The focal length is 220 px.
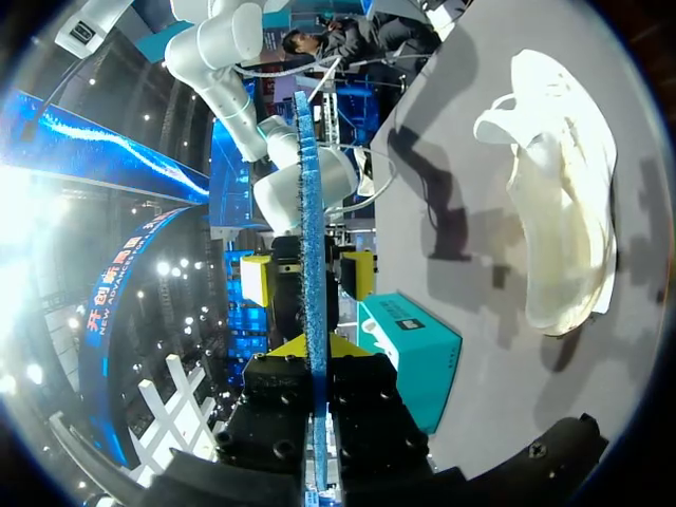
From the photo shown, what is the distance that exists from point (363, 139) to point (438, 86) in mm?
2255

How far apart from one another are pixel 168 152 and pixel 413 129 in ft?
18.304

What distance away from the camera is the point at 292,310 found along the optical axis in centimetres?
21.1

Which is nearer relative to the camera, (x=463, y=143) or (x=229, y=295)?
(x=463, y=143)

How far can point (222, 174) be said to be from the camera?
2344mm

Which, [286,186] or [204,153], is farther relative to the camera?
[204,153]

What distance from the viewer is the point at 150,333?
361.6 centimetres

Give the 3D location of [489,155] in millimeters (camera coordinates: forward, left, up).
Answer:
(261, -248, 152)

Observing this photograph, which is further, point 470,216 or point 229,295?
point 229,295

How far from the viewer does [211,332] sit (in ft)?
19.108

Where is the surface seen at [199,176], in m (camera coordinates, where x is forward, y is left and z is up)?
(4.352, 3.086, 1.774)

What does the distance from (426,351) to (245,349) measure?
7.290 meters

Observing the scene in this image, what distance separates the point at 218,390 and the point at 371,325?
7628 mm

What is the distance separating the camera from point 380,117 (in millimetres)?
2395

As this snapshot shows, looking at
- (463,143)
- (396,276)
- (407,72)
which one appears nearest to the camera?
(463,143)

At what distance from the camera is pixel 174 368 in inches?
151.45

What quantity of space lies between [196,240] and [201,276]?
102.8 centimetres

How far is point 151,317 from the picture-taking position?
3.715 m

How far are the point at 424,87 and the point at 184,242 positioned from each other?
5998mm

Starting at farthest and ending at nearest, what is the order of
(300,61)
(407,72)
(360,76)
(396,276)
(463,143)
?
(300,61) → (360,76) → (407,72) → (396,276) → (463,143)

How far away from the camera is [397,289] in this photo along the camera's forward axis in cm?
72.4

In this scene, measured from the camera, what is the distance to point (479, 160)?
290mm

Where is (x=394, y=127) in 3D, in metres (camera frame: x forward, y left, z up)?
(0.633, -0.208, 0.414)
